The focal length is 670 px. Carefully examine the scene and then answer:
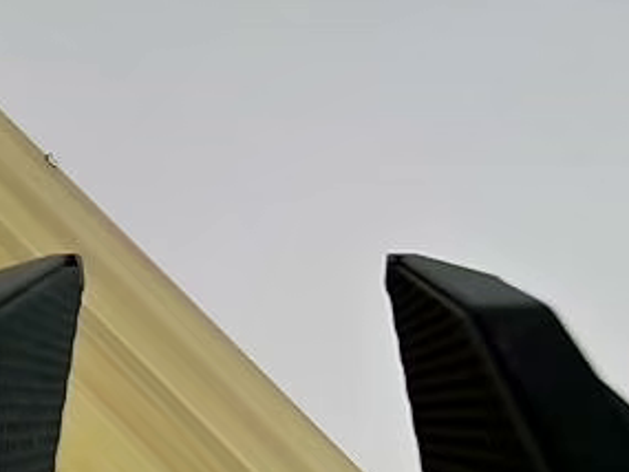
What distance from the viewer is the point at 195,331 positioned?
2.251ft

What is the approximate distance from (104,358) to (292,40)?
374 millimetres

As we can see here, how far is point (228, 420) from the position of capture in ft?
1.923

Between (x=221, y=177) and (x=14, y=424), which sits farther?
(x=221, y=177)

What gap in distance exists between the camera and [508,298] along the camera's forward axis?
78 mm

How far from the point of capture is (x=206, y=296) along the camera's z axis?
734 millimetres

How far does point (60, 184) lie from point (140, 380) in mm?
297

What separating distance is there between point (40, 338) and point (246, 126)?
631 mm

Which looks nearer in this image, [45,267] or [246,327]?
[45,267]

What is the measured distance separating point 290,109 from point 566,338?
641mm

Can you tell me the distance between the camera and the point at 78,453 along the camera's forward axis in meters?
0.392

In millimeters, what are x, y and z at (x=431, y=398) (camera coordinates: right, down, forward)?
(14, 20, 86)

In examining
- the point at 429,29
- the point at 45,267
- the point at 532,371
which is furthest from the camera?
the point at 429,29

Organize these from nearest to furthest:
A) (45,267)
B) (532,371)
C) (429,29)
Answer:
(532,371), (45,267), (429,29)

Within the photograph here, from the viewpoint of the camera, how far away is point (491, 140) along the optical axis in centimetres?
69.1

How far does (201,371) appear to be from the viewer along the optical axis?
0.622 metres

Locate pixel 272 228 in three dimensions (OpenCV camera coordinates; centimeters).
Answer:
(-4.6, -0.8, 71.7)

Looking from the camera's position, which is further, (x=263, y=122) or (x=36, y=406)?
(x=263, y=122)

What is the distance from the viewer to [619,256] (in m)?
0.703

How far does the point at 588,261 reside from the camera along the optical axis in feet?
2.310

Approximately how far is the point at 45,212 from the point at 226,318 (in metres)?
0.229

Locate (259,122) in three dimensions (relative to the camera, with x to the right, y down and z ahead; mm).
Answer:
(-59, -120, 699)

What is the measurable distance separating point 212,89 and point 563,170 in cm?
36.2
